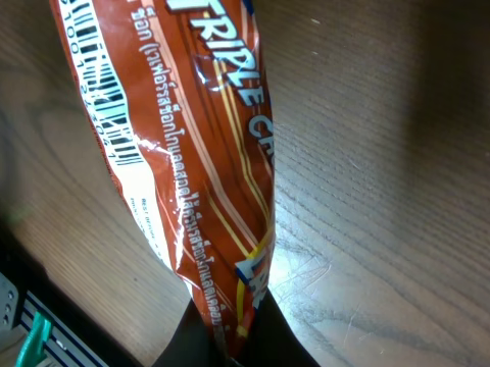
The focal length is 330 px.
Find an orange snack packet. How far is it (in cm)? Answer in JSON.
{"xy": [163, 54], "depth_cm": 4.8}
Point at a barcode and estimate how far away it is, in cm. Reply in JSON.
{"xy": [100, 86], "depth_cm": 5.0}
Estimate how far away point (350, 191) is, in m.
0.204
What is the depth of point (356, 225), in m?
0.207
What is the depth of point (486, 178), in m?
0.173
